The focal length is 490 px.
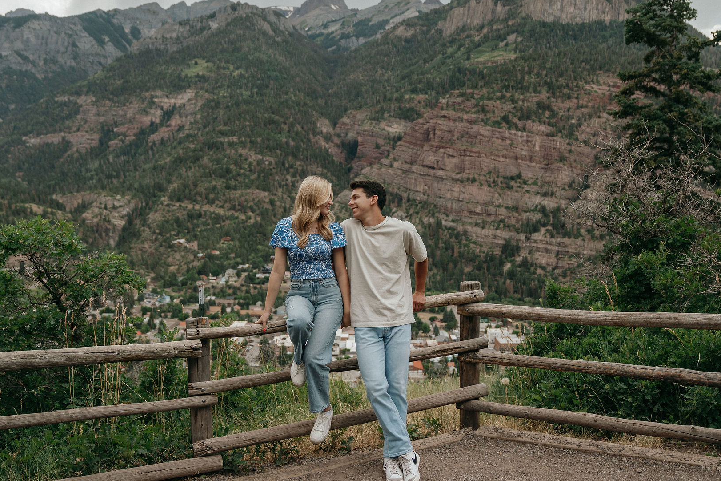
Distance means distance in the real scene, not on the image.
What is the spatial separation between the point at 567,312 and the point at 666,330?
1.92 metres

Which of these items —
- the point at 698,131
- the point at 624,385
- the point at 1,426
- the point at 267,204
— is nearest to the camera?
the point at 1,426

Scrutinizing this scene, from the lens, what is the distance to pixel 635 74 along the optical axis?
13.3 metres

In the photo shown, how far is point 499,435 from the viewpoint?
4305mm

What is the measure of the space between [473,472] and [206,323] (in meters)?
2.33

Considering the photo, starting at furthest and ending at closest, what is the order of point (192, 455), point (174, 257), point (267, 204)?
point (267, 204), point (174, 257), point (192, 455)

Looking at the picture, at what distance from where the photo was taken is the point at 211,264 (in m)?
61.9

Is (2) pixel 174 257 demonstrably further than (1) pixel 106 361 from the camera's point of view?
Yes

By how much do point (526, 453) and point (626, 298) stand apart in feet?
11.4

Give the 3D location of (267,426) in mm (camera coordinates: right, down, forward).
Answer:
(-867, 1735, 4576)

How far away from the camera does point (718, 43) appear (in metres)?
12.9

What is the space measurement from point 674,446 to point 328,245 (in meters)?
3.42

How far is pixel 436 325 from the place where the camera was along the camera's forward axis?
43.0 metres

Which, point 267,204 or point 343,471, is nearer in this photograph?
point 343,471

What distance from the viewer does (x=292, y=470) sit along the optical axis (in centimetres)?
373

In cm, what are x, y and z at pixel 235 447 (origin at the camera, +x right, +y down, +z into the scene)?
(-93, 155, 367)

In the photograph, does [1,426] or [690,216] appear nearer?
[1,426]

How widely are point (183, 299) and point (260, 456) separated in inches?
1775

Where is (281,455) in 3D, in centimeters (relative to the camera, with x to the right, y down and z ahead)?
(-63, 170, 388)

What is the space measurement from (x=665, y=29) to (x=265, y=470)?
1500cm

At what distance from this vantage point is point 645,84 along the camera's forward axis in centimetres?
1394

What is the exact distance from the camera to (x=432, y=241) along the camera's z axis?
7737 cm

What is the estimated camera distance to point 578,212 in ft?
31.5
